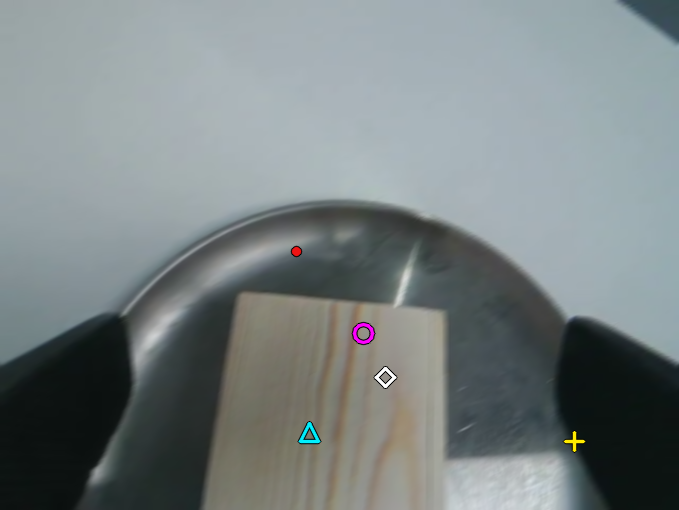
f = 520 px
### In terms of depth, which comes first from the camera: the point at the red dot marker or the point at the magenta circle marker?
The point at the magenta circle marker

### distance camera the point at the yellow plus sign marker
9.1 cm

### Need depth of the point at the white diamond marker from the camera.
18.2 cm

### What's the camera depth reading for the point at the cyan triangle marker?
17.2 cm

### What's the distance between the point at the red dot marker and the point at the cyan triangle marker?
12.6 cm

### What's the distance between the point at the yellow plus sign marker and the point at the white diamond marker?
9.6 cm

